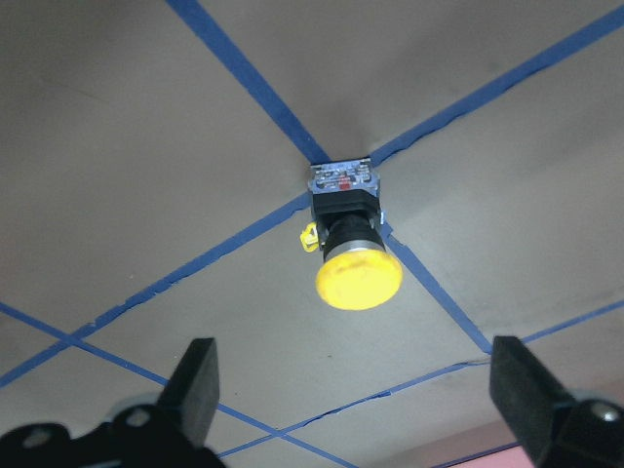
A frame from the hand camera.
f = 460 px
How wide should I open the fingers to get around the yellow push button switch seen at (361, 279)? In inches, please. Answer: around 1.5in
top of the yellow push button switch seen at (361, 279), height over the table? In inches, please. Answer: around 2.9in
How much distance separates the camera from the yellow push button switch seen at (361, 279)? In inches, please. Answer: around 7.7in
